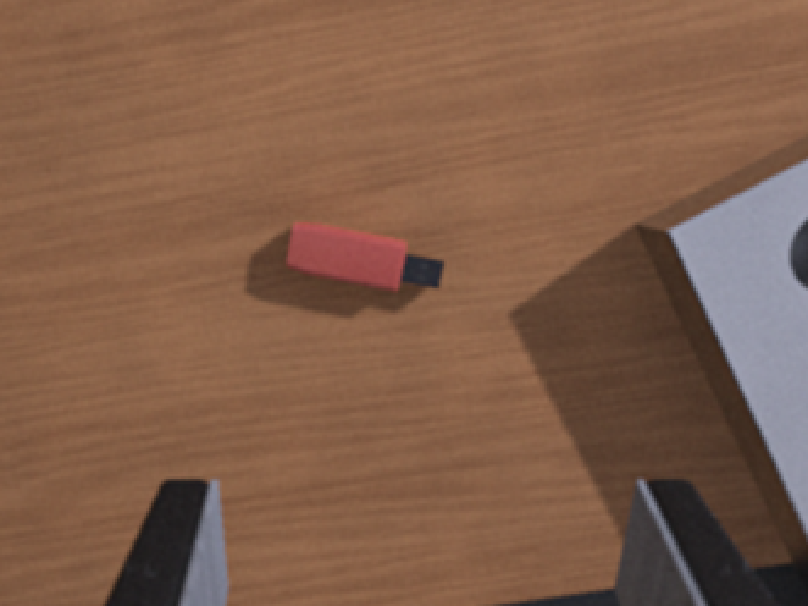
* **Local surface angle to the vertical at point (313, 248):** 88°
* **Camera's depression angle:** 80°
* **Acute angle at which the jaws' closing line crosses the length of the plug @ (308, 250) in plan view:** 11°
